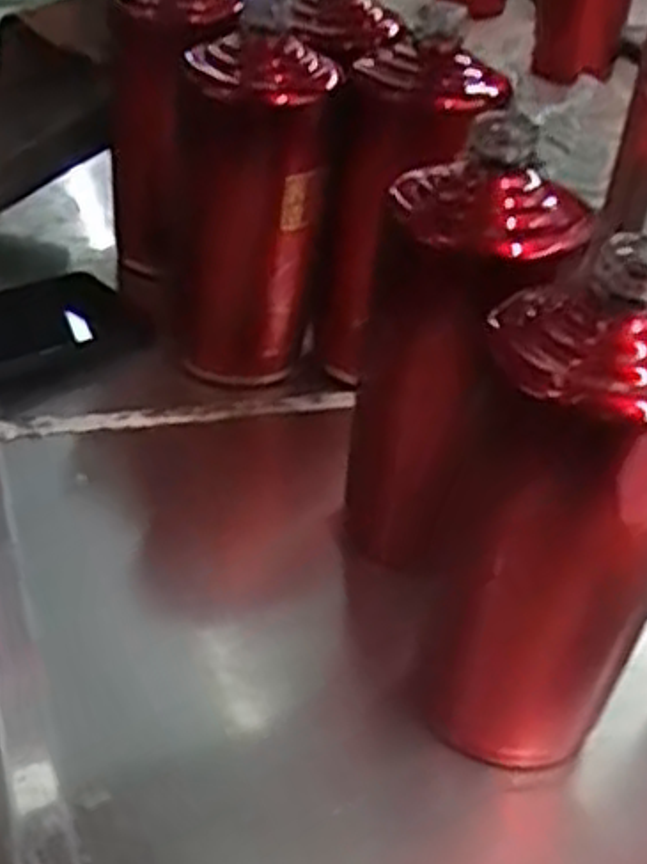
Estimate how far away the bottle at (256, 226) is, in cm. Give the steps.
Edges: (268, 23), (218, 384)
Real span ≈ 20.2 cm
Span in pixels = √((268 − 218)² + (384 − 23)²) = 364 px
Focal length ≈ 1100 px
Depth = focal length × real span ÷ span in pixels = 1100 × 20.2 ÷ 364 = 61.0 cm
